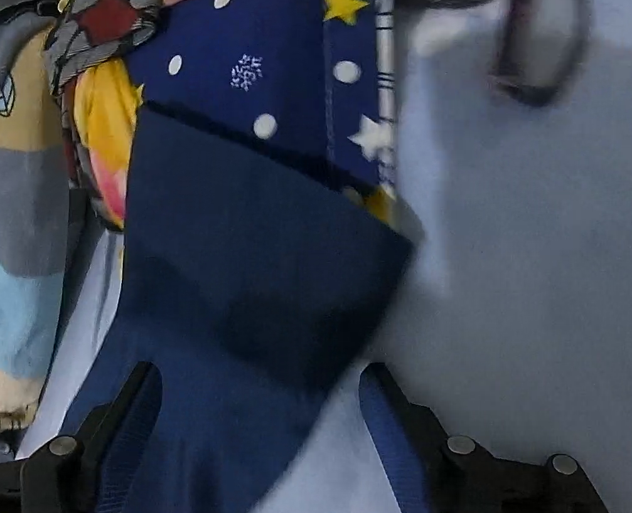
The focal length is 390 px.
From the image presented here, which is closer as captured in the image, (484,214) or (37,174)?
(484,214)

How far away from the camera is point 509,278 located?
0.308 ft

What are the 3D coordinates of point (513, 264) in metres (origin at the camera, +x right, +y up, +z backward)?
(0.053, -0.002, -0.094)

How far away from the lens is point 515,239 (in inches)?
3.70

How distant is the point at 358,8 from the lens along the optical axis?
0.087m

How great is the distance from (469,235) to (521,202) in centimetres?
1.8

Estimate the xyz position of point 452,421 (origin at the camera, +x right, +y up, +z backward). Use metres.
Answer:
(0.039, -0.044, -0.095)

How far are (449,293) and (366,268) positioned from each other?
0.025 meters

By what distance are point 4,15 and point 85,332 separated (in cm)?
27.5

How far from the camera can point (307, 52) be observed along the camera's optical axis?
0.302 feet

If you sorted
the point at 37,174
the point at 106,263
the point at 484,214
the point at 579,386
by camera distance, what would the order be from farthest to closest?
the point at 106,263, the point at 37,174, the point at 484,214, the point at 579,386

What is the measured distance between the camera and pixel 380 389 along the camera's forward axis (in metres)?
0.097

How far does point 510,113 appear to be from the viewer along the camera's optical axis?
9.6 cm

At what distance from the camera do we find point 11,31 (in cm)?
17.8

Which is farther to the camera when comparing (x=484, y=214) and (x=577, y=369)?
(x=484, y=214)

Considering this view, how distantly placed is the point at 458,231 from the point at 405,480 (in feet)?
0.218

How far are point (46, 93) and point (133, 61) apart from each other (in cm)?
17.0

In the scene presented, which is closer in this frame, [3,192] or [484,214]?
[484,214]

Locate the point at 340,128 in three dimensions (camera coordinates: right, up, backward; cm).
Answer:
(0.7, 3.3, -9.7)

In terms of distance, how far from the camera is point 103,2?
0.387 feet

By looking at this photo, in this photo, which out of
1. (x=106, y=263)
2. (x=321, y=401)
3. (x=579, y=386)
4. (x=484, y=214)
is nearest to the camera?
(x=579, y=386)

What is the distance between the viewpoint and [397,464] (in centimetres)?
8.0

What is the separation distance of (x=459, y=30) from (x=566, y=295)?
8.6 centimetres
